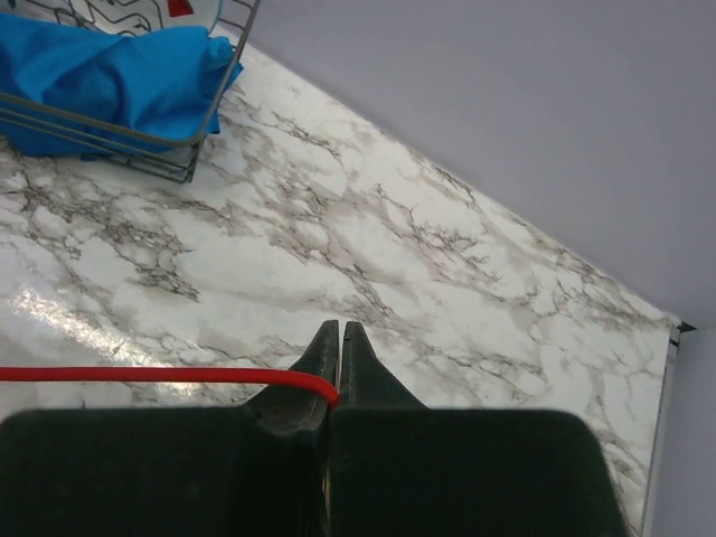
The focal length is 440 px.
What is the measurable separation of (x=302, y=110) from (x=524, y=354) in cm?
41.9

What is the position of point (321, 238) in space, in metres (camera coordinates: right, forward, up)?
(-0.046, 0.515, 0.037)

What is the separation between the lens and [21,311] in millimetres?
401

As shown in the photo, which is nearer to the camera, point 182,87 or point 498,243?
point 182,87

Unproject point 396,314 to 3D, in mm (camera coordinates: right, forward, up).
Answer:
(41, 507, -51)

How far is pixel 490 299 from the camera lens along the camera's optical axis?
1.809 ft

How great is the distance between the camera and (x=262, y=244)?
492 millimetres

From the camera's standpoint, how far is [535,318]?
1.838 feet

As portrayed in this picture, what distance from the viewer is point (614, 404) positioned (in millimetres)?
547

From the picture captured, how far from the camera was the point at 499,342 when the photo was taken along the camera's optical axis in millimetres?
532

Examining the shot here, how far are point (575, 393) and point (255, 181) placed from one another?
465 millimetres

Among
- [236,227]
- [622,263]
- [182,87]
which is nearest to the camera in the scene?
[182,87]

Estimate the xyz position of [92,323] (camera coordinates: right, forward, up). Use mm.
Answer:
(-256, 414, -50)

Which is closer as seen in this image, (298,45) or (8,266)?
(8,266)

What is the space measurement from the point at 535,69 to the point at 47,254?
20.54 inches

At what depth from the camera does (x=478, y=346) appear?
522 millimetres

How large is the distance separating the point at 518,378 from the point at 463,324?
9.1 cm

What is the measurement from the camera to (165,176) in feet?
1.544

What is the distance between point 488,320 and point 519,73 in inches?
11.04

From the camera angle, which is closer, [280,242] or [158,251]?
[158,251]

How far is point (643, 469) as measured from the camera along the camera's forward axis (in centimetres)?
52.6

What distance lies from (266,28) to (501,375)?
523 mm

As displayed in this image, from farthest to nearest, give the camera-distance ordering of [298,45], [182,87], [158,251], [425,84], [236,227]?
[298,45] > [425,84] > [236,227] > [158,251] > [182,87]
